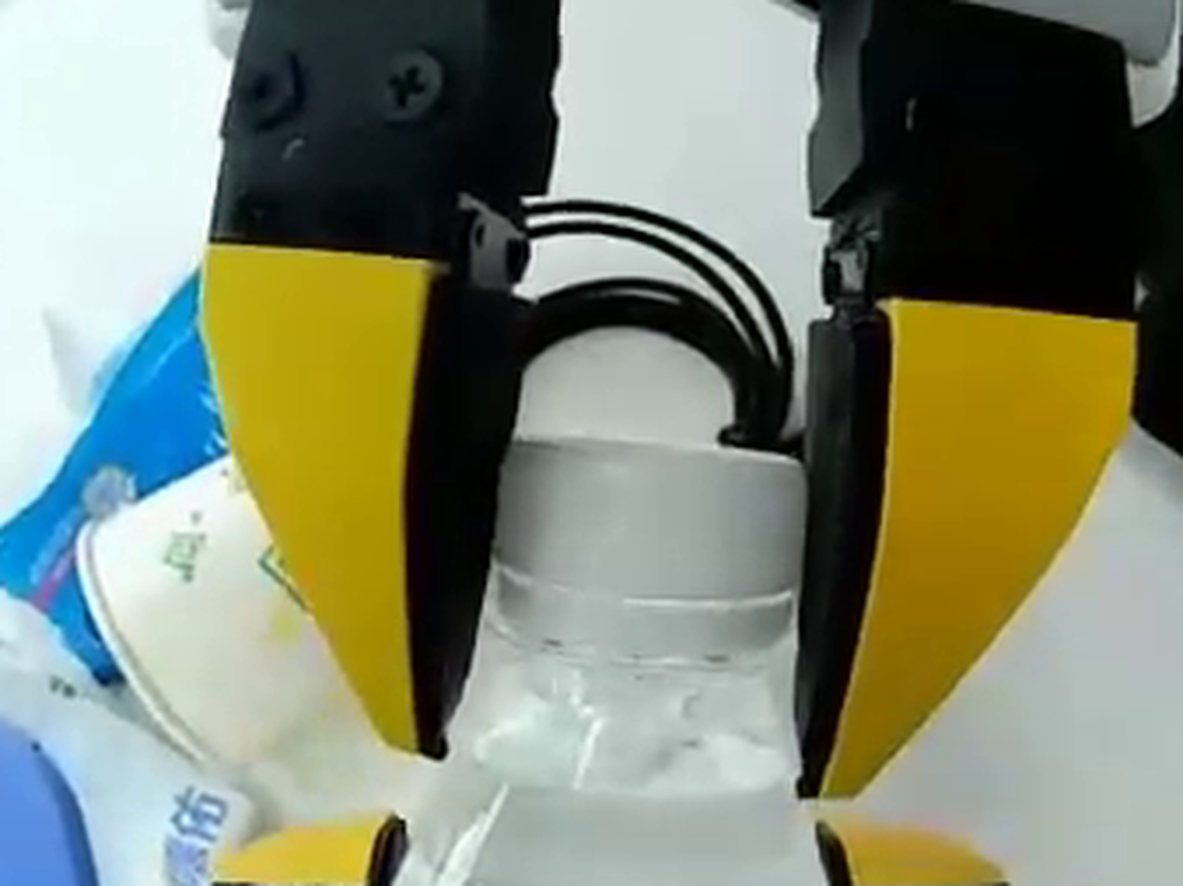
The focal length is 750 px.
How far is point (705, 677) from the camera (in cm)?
7.3
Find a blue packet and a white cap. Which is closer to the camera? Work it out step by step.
Blue packet: pixel (155, 428), depth ~ 19.0 cm
White cap: pixel (635, 523), depth ~ 7.0 cm
Comparison: 7.0 < 19.0
Closer to the camera: white cap
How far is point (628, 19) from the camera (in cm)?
35.8
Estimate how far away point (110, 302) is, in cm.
29.1
